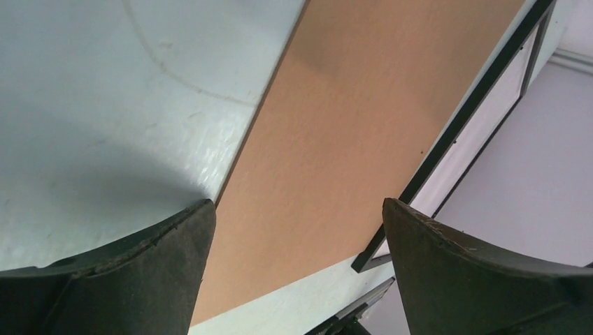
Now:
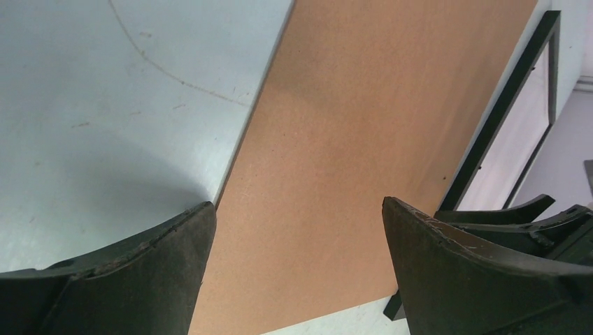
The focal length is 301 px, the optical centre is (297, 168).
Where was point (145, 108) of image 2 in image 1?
[160, 120]
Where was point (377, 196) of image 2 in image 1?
[360, 178]
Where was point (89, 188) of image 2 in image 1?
[104, 200]
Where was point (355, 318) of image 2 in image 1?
[327, 275]
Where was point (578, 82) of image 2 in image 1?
[553, 54]
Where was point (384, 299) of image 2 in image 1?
[354, 256]
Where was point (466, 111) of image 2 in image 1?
[453, 93]
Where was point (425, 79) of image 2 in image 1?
[424, 67]
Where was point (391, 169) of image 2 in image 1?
[379, 151]
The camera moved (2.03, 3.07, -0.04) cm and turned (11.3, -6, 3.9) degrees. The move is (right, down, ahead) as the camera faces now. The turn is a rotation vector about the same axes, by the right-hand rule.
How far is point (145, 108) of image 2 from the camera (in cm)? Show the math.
Same point in image 1: (160, 120)
Lens distortion: small
With the camera's turn undone = (160, 120) rotated by (-11.3, 6, -3.9) degrees = (197, 188)
Disparity in y = 188 - 108 = 80 px
Pixels from centre = 188 - 168 = 20 px
Depth = (focal length * move down - pixels from centre * move ahead) / disparity = (301 * 3.07 - 20 * (-0.04)) / 80 = (924.07 - (-0.8)) / 80 = 924.87 / 80 = 11.6 cm
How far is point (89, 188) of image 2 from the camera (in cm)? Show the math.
Same point in image 1: (104, 200)
Lens distortion: small
With the camera's turn undone = (104, 200) rotated by (-11.3, 6, -3.9) degrees = (143, 270)
Disparity in y = 270 - 188 = 82 px
Pixels from centre = 270 - 168 = 102 px
Depth = (focal length * move down - pixels from centre * move ahead) / disparity = (301 * 3.07 - 102 * (-0.04)) / 82 = (924.07 - (-4.08)) / 82 = 928.15 / 82 = 11.3 cm
